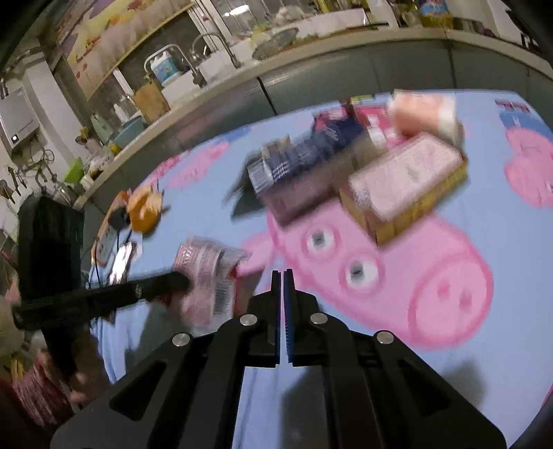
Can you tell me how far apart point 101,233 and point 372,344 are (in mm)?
603

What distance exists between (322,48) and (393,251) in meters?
0.666

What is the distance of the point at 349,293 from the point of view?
138mm

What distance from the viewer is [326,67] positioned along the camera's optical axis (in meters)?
0.533

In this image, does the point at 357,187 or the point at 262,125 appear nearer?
the point at 357,187

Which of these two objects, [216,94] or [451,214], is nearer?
[451,214]

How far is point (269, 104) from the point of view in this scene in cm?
63.2

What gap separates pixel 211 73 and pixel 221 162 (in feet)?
3.089

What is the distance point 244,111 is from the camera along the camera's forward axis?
2.123 ft

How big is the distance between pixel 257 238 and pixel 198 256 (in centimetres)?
6.8

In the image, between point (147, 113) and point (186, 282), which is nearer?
point (186, 282)

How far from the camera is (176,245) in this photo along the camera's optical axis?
0.274 m

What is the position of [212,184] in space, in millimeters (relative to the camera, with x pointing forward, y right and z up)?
(338, -109, 68)

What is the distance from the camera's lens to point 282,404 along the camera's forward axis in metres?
0.107

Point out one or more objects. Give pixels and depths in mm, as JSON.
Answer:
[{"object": "pink-topped yellow box", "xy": [407, 183], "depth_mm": 140}, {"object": "sink", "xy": [207, 69], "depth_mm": 904}, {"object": "blue packet", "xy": [301, 155], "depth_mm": 175}, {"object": "orange bag", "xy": [145, 207], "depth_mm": 337}, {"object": "power strip", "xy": [106, 241], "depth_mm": 417}]

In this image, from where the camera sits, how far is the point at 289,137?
0.329 m

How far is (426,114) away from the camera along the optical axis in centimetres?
15.7

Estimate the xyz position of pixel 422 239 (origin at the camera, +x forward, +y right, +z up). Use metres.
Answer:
(0.133, 0.109, -0.011)
